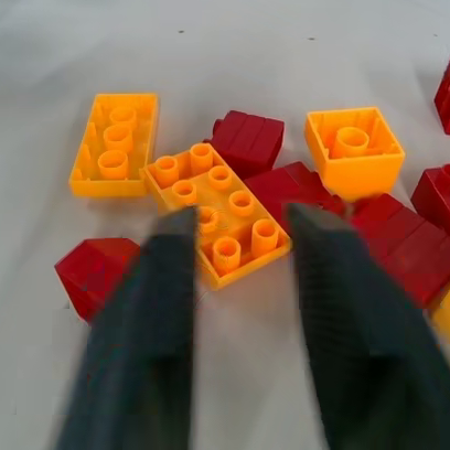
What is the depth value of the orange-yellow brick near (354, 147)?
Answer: Estimated at 17.9 centimeters.
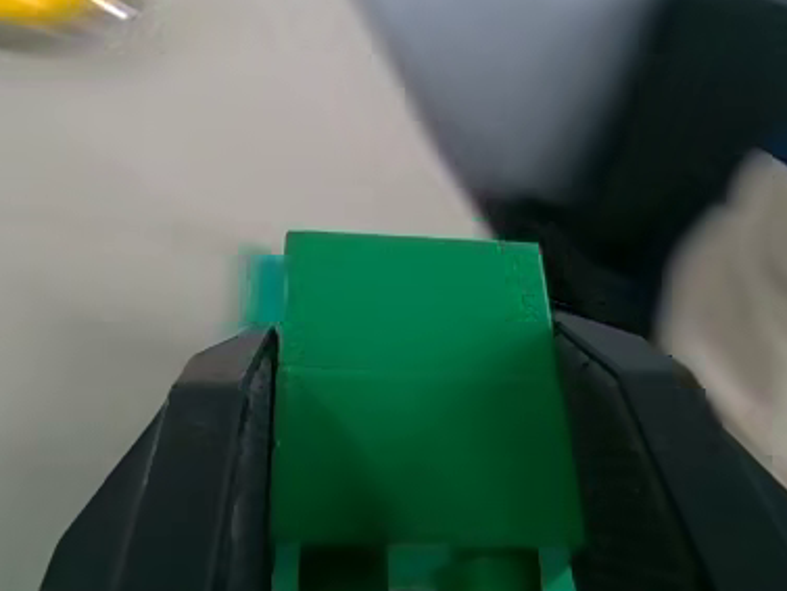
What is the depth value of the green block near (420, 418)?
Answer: Estimated at 8.8 centimeters.
